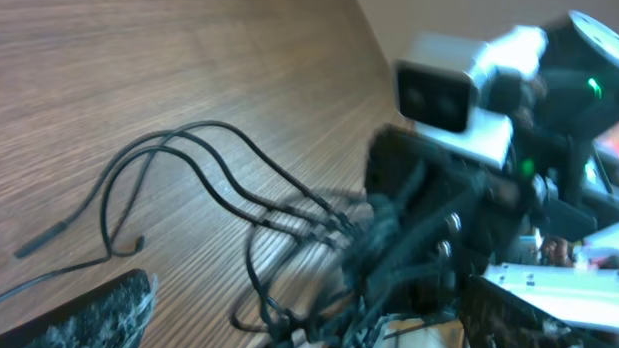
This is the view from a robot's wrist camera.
From where this photo was taken, how far away is the surface at [208, 236]? Report lengths in centimeters. No need to be exact. Number only.
35

what depth is the surface at [96, 41] at
Report lengths in centimeters. No need to be exact. Number only.
32

Assess if the surface at [384, 31] is at a larger distance from the camera than the surface at [604, 44]. Yes or no?
Yes

Which one's nearer, the surface at [589, 78] or the surface at [56, 337]?
surface at [56, 337]

How far from the camera would you say the surface at [233, 262] is? Report lengths in centimeters. No need to be exact. Number only.
37

Measure the straight-line distance from the surface at [589, 78] to the surface at [56, 337]. Report lengths in centimeters. No need to be exact. Number only.
25

